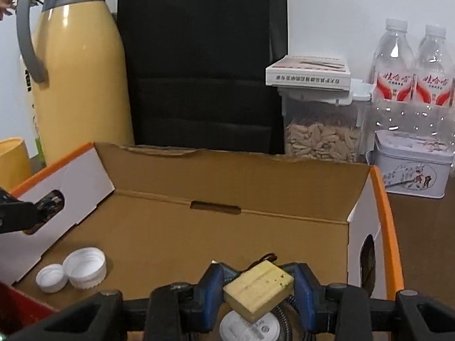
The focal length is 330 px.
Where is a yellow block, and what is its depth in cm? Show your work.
Position in the image: (258, 289)
Endpoints: (233, 309), (285, 270)
Size in the image = √((285 - 233)² + (309 - 270)²) = 65 px
Actual size ≈ 2.9 cm
Depth = focal length × actual size / size in the image = 330 × 2.9 / 65 = 14.7 cm
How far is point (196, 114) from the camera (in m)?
0.450
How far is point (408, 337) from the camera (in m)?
0.069
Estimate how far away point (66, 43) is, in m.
0.305
